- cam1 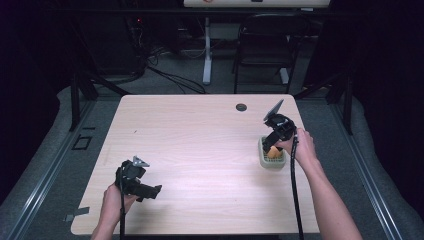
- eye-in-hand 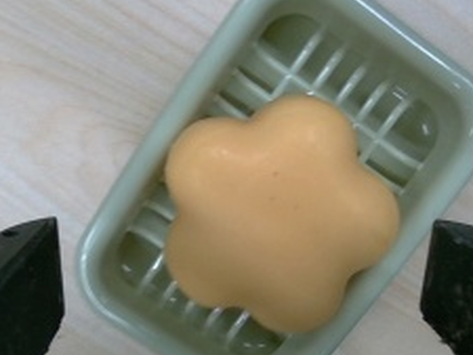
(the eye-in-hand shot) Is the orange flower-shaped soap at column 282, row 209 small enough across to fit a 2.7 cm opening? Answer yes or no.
no

